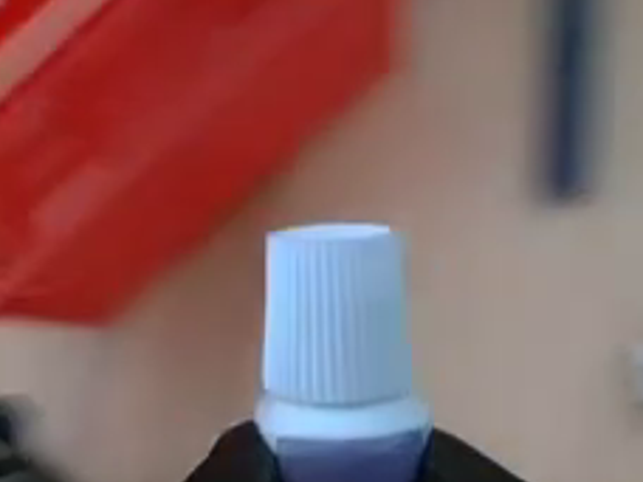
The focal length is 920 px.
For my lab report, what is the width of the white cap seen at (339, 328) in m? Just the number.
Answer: 0.015
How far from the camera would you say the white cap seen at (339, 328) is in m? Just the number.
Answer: 0.098
